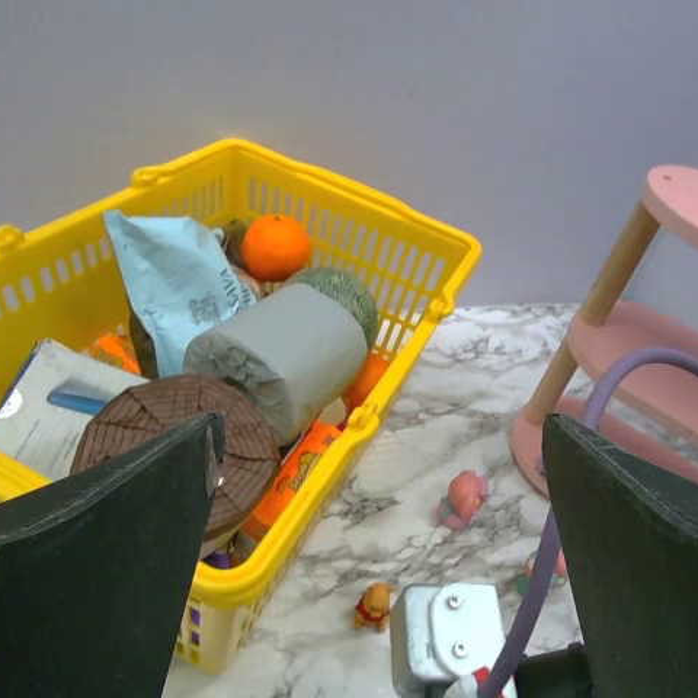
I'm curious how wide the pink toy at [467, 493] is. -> 3.7 centimeters
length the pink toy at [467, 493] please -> 6.4 centimeters
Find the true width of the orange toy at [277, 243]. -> 7.4 centimeters
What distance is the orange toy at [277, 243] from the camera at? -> 61.6 centimeters
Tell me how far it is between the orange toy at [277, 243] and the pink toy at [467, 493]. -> 33.4 centimeters
